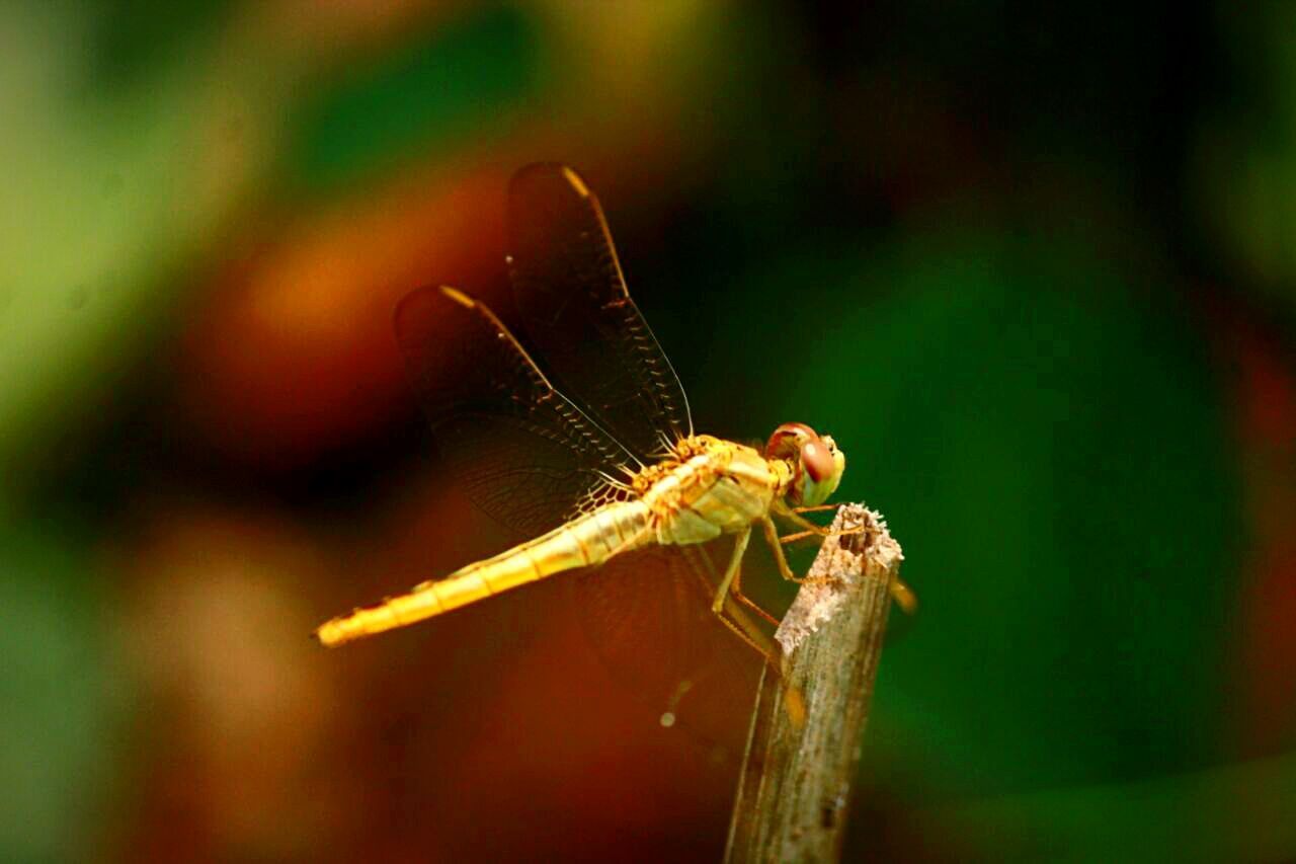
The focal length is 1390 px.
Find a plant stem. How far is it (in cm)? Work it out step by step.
Pixel: (828, 694)
Endpoints: (772, 860), (870, 509)
Apparent size = sqrt((870 - 772)^2 + (860 - 509)^2) = 364 px
True size: about 2.5 cm
Distance from the camera = focal length * true size / apparent size = 1390 * 2.5 / 364 = 9.5 cm
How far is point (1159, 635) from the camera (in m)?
0.130
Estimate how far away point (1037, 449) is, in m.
0.131
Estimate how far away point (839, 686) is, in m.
0.096
